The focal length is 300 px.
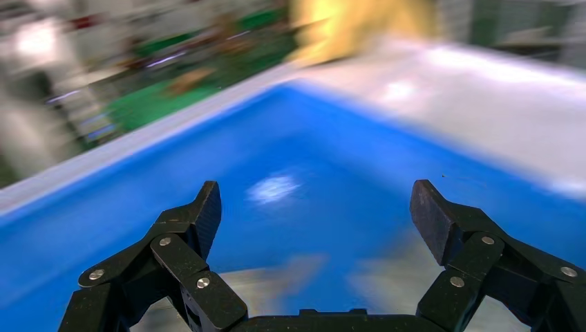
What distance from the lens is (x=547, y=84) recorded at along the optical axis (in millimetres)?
453

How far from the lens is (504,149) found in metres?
0.37

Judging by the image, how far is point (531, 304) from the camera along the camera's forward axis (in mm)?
97

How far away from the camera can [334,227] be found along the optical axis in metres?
0.33

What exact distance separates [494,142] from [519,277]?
1.142ft

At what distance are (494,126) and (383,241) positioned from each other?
24.8cm

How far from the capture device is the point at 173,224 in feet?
0.39

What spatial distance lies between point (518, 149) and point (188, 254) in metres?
0.41

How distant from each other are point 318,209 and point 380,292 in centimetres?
11.7

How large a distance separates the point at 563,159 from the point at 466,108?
147mm

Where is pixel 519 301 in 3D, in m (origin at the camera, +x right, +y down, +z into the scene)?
(0.075, 0.044, 0.099)

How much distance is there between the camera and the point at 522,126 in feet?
1.29

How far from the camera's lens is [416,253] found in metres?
0.29

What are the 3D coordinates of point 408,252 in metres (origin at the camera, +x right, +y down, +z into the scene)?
(0.112, 0.081, 0.291)

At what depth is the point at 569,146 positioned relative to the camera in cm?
35.0

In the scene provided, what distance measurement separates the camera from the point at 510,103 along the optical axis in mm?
438

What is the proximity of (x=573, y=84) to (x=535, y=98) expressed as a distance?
0.216 feet

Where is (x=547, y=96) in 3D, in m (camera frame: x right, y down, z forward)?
(0.369, -0.106, 0.432)
